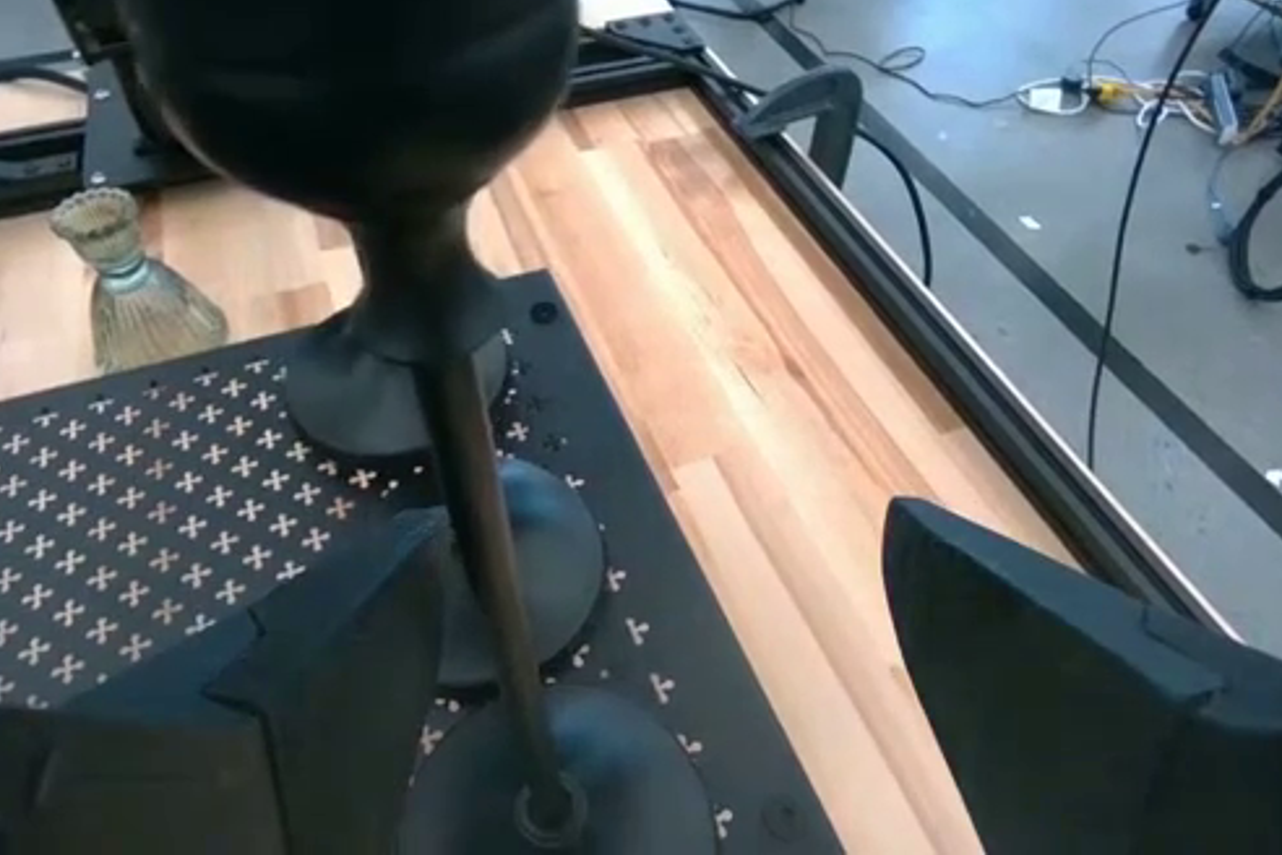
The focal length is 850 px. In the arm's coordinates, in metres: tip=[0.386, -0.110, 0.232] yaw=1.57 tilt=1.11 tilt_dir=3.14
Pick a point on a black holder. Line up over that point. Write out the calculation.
Black holder: at (462, 480)
Where the gripper would land: (645, 789)
Error right in the image ~ -0.023 m
Error up in the image ~ -0.014 m (as if seen from straight overhead; perspective puts the point's pixel above the landing spot)
Image right, in the arm's axes = (cos(yaw), sin(yaw)) = (cos(1.57), sin(1.57)) = (0.001, 1.000)
Image up, in the arm's axes = (-sin(yaw), cos(yaw)) = (-1.000, 0.001)
Move = error right * image right + error up * image up = -0.023 * (0.001, 1.000) + (-0.014) * (-1.000, 0.001) = (0.014, -0.023) m
New position = tip + move = (0.386, -0.110) + (0.014, -0.023) = (0.400, -0.133) m
Length of the move = sqrt(0.014**2 + (-0.023)**2) = 0.027 m
Lined up already (within 0.02 m)? 0.027 >= 0.02, so no
